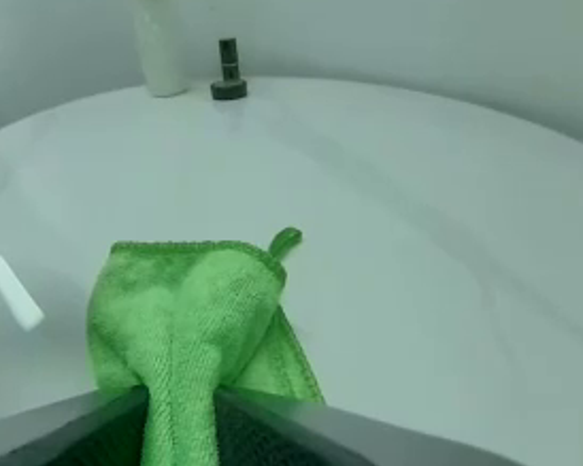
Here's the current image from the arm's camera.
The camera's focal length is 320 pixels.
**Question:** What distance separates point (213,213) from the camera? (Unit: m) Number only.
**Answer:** 0.210

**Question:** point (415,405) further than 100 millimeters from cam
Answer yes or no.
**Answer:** Yes

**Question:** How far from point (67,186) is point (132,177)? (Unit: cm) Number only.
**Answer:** 6.5

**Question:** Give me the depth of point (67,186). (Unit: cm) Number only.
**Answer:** 23.8

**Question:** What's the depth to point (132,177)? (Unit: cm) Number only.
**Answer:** 25.0

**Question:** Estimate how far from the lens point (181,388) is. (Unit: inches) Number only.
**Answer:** 3.7

